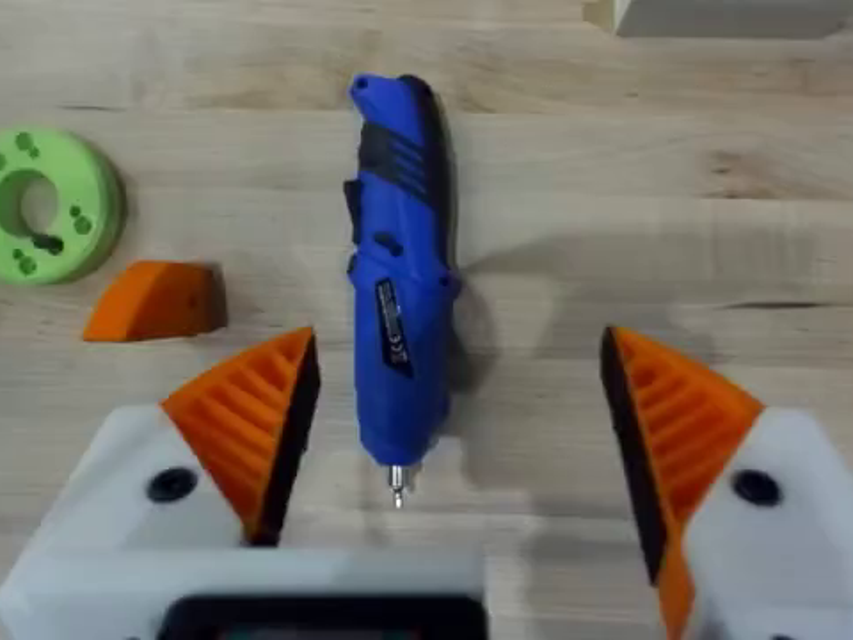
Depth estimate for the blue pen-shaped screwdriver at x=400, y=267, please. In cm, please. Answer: Roughly 32.7 cm.
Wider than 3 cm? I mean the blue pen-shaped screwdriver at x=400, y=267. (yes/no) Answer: Yes
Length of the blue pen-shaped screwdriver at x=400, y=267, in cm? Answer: About 21.9 cm.
